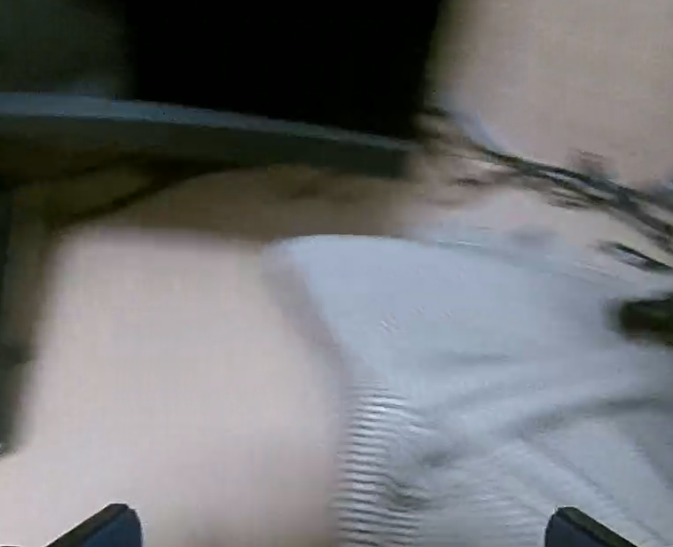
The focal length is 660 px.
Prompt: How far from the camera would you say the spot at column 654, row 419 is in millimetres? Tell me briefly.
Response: Close to 297 millimetres.

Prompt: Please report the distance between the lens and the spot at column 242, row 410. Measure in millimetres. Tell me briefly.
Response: Depth: 288 millimetres.

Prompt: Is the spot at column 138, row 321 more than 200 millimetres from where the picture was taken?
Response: Yes

